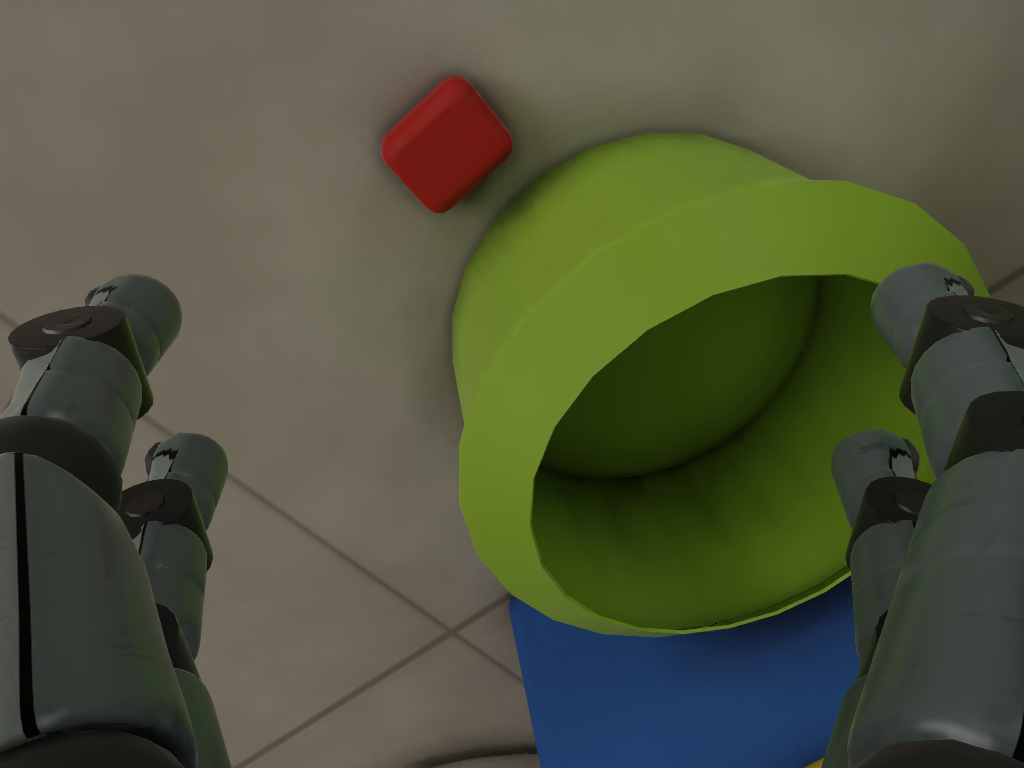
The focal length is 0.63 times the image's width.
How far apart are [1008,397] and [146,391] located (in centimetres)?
12.4

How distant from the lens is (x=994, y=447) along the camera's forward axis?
0.07 metres

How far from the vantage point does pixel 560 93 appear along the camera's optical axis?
362mm

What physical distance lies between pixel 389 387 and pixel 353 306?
63mm

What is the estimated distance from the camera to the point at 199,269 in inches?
14.94

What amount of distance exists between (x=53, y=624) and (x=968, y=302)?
0.404 feet

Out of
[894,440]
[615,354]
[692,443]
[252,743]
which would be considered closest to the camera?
[894,440]

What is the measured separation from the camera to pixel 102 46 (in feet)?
1.04

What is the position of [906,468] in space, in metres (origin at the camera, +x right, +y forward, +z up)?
(0.079, 0.131, -0.017)

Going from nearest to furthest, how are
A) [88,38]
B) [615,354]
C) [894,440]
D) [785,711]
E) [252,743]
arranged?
[894,440]
[615,354]
[88,38]
[785,711]
[252,743]

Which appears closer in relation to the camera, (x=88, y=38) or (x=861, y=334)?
(x=88, y=38)

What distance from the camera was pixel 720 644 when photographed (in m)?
0.42

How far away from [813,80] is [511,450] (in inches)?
11.17

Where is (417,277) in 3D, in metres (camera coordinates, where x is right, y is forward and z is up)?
(-0.058, 0.404, 0.065)

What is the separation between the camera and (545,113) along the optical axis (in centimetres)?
36.6

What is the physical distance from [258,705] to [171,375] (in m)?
0.35

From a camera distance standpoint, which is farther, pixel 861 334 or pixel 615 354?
pixel 861 334

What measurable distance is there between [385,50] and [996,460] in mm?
342

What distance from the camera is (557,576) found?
399 mm

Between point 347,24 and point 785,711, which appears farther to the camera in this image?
point 785,711

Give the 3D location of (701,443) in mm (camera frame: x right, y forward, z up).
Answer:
(146, 508, -46)

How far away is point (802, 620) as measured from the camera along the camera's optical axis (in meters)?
0.40

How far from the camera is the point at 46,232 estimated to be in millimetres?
355
